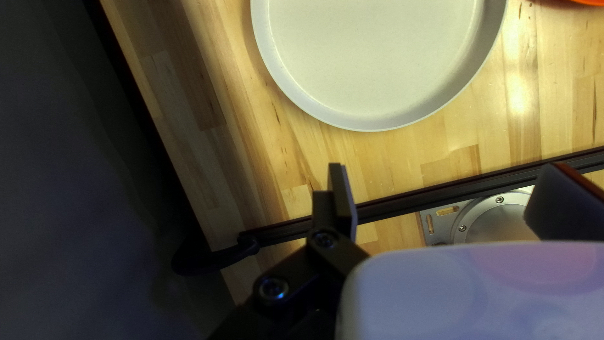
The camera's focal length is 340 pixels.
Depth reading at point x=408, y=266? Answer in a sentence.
The range from the camera to point x=408, y=266 is 7.5 cm.

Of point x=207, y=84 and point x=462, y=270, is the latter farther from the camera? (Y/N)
N

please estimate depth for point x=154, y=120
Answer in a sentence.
The scene depth at point x=154, y=120 is 39.4 cm.

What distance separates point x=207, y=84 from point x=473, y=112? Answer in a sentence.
The 3D distance between point x=207, y=84 and point x=473, y=112 comes to 30.3 cm.

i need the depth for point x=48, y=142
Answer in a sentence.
The depth of point x=48, y=142 is 36.5 cm.

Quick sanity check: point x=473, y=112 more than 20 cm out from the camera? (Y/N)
Y

